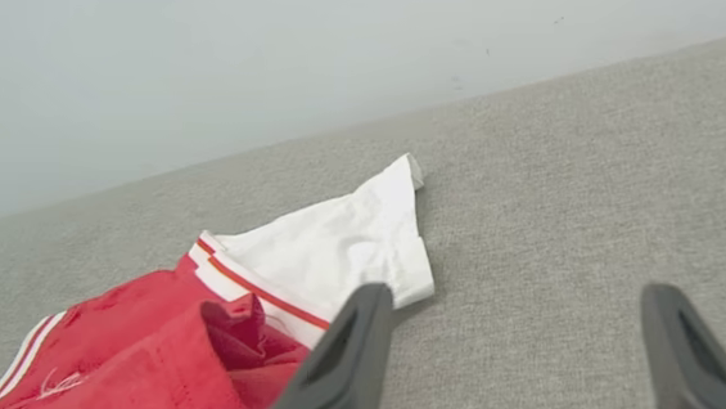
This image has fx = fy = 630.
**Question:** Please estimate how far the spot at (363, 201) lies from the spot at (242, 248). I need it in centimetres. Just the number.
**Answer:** 7

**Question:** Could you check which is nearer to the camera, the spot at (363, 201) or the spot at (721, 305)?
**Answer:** spot at (721, 305)

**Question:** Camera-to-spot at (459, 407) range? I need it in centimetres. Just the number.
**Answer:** 22

